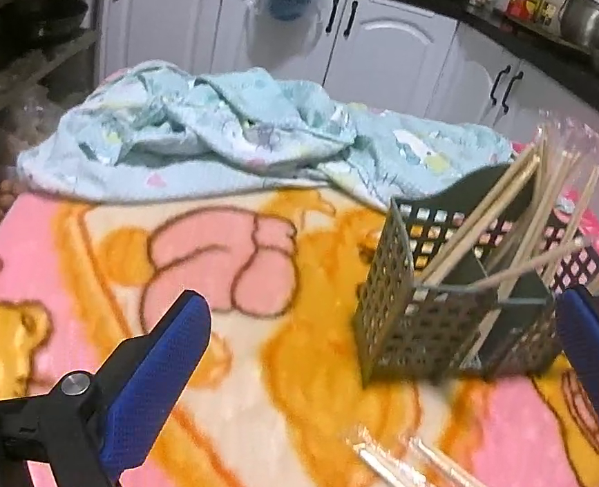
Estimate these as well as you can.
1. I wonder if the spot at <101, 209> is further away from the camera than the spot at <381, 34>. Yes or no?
no
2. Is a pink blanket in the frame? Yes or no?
yes
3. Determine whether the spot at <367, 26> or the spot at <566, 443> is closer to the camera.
the spot at <566, 443>
